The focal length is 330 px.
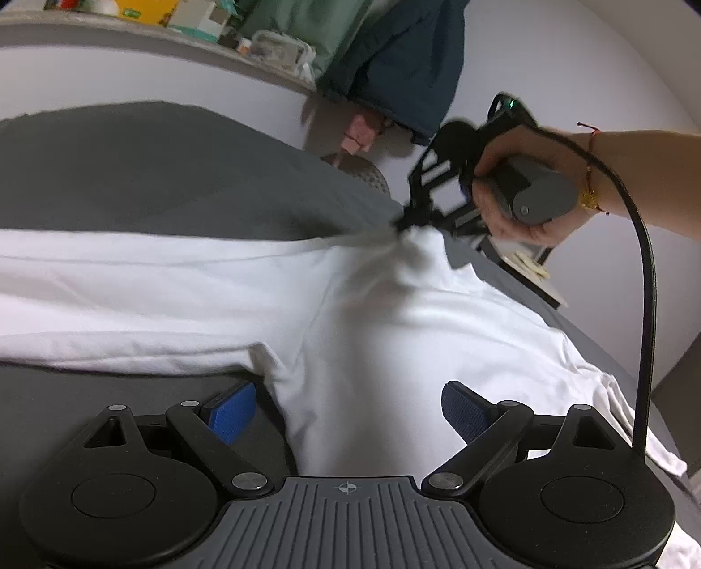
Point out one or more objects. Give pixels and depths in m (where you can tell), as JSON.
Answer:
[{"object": "grey bed", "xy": [146, 172], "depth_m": 0.259}, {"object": "white shirt", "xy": [392, 333]}]

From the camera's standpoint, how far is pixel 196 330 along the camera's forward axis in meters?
0.148

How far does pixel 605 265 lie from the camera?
4.927 feet

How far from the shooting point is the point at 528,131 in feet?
0.647

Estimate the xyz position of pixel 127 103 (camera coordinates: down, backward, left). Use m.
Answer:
(-0.319, -0.411, 0.377)

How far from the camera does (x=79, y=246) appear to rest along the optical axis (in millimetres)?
142

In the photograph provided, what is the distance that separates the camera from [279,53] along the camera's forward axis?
3.253ft

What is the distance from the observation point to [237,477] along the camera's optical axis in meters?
0.058

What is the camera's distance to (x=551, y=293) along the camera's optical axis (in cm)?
126.7

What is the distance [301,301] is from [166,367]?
0.104 metres

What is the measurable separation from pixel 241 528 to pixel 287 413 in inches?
4.09

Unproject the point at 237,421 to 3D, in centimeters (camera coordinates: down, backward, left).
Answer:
(5.1, -11.2, 4.2)

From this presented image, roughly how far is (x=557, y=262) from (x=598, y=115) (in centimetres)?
87.9

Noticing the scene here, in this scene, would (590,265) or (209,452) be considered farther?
(590,265)

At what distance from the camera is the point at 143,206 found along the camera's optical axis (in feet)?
0.707

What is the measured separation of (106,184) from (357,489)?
0.286 meters

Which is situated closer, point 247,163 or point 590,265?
point 247,163

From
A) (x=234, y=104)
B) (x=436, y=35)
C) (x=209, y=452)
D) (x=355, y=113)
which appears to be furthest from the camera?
(x=355, y=113)
